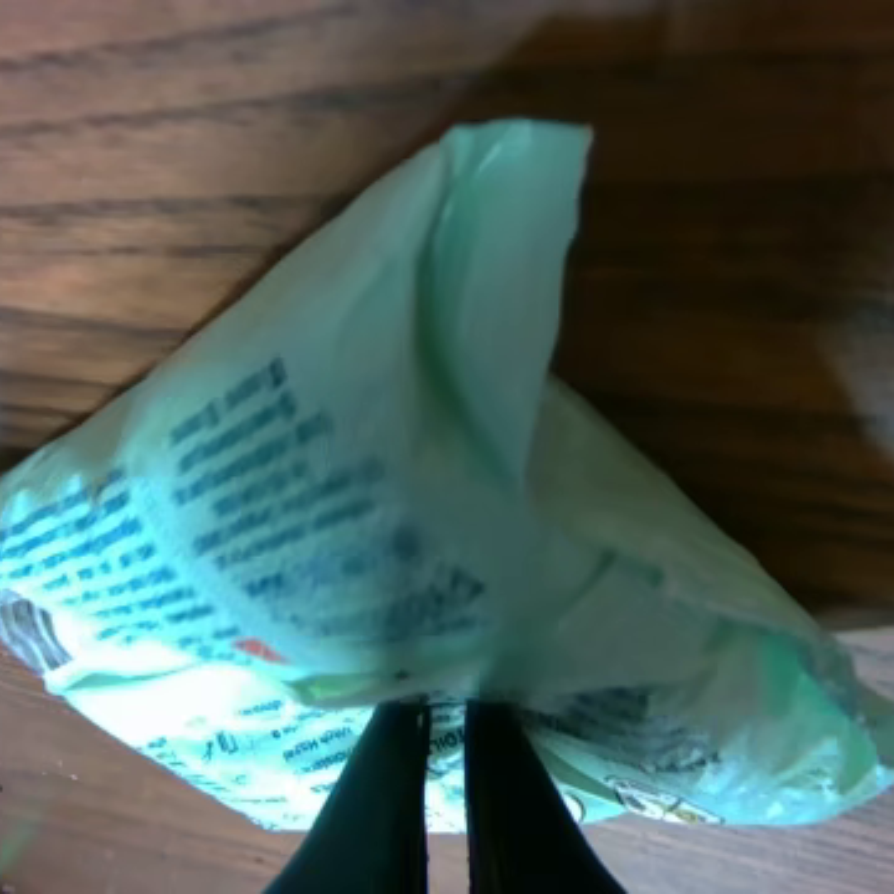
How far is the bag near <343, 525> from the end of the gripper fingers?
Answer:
About 4.5 cm.
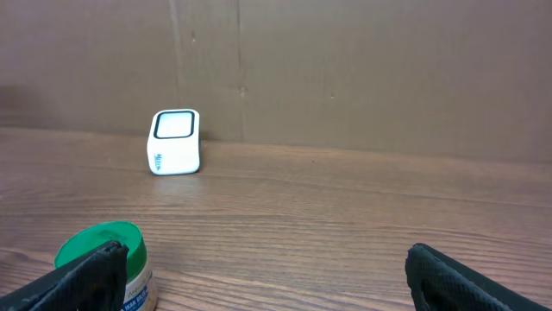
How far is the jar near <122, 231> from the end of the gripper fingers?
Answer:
About 21.6 cm.
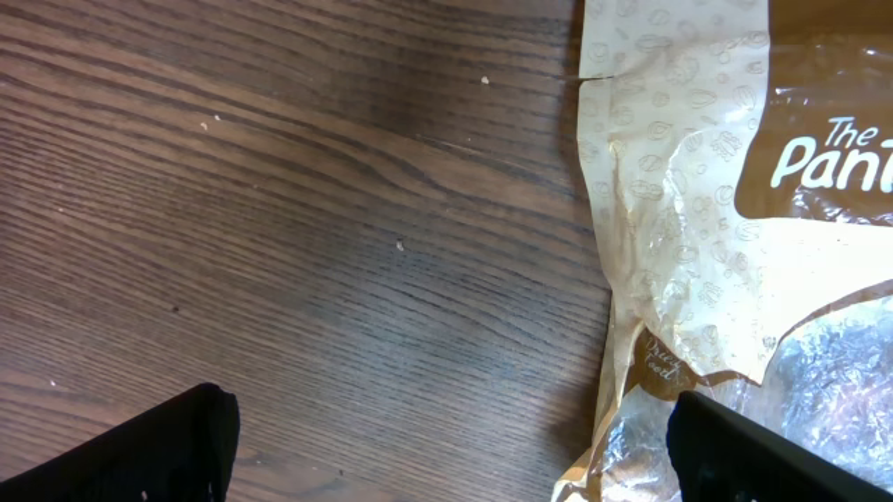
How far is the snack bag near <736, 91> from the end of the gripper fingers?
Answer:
About 10.3 cm.
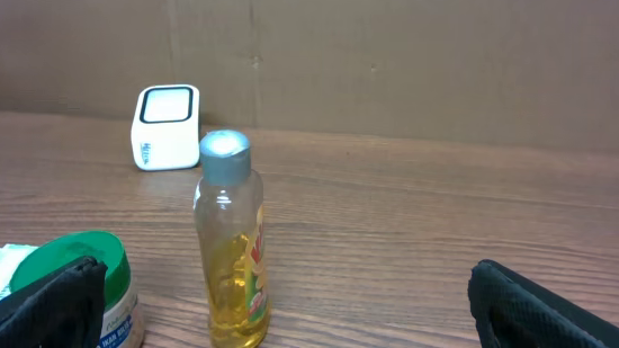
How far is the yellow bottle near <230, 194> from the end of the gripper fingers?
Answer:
About 13.6 cm.
